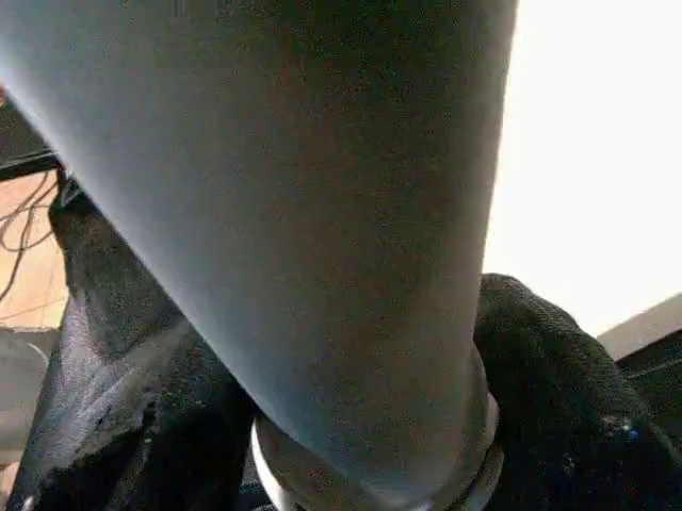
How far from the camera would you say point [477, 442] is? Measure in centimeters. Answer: 8.1 centimeters.
